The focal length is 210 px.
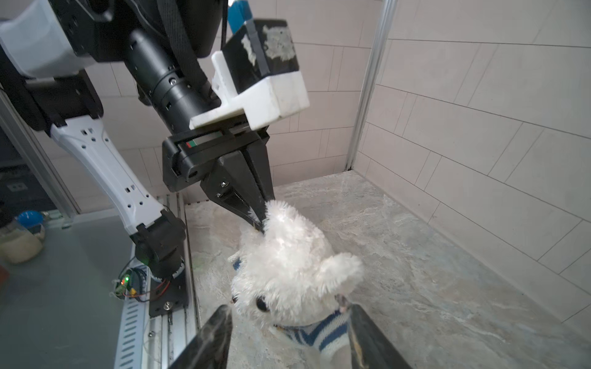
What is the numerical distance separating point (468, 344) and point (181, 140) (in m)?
0.593

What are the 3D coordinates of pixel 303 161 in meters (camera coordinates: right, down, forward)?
(0.078, -0.147, 0.885)

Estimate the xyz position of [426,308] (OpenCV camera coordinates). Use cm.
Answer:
(31.2, 22.6, 45.5)

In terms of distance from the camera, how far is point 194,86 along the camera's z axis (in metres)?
0.167

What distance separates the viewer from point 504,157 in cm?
50.8

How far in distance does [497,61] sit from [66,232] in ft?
3.716

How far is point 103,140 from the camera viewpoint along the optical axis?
0.342m

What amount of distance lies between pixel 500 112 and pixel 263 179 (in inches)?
25.76

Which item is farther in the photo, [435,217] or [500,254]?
[435,217]

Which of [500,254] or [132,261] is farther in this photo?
[500,254]

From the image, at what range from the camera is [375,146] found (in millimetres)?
849

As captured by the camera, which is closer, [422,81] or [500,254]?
[500,254]

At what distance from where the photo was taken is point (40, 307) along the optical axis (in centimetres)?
39.3

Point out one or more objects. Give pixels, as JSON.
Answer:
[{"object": "navy-and-white striped shirt", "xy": [321, 332]}, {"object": "blue lid", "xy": [30, 218]}]

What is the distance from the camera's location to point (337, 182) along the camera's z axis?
817mm

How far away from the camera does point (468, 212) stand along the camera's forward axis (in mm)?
595

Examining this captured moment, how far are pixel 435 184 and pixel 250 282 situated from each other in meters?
0.727

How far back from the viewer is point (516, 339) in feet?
1.383
